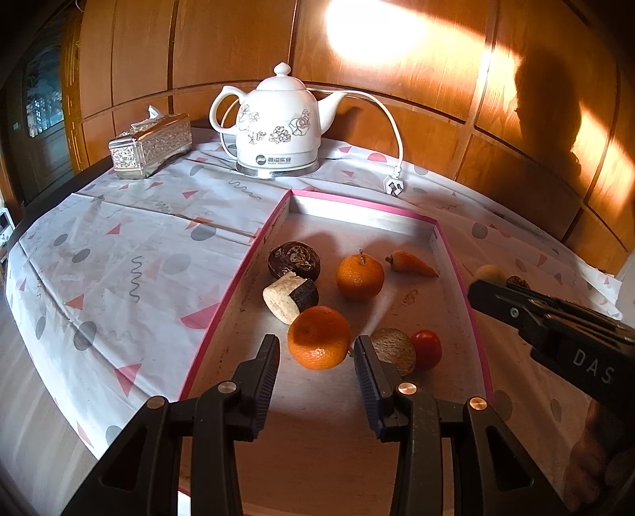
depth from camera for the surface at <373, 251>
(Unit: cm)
25.7 centimeters
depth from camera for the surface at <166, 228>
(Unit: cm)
25.8 centimeters
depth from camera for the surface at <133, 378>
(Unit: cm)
13.0 centimeters
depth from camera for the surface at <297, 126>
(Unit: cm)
32.3 centimeters
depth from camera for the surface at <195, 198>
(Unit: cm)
31.2 centimeters
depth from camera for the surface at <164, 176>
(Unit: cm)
37.0 centimeters
